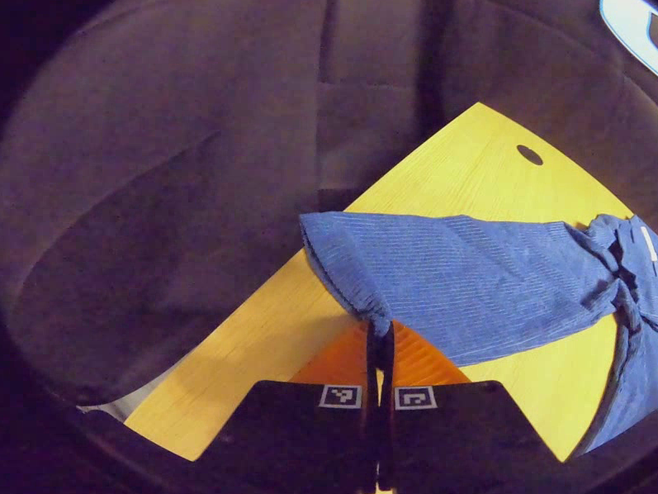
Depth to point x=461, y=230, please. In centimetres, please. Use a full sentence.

The range from the camera to point x=461, y=230 is 19.6 centimeters.

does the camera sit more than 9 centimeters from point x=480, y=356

Yes

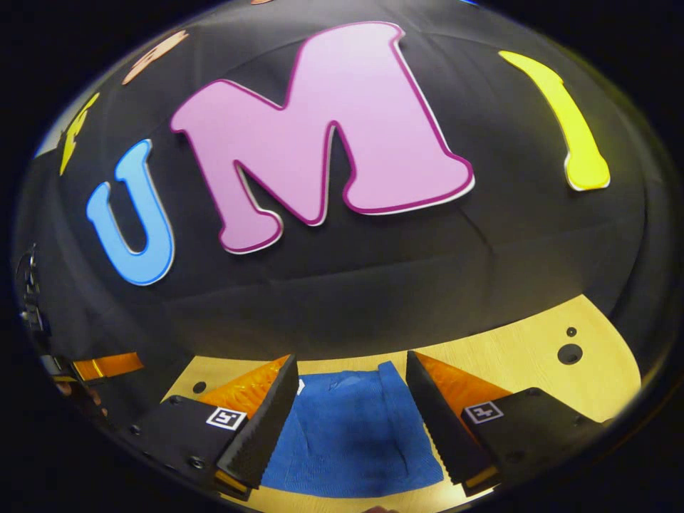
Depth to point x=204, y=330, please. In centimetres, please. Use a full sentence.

The range from the camera to point x=204, y=330 is 46.4 centimeters.

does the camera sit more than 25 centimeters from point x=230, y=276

Yes

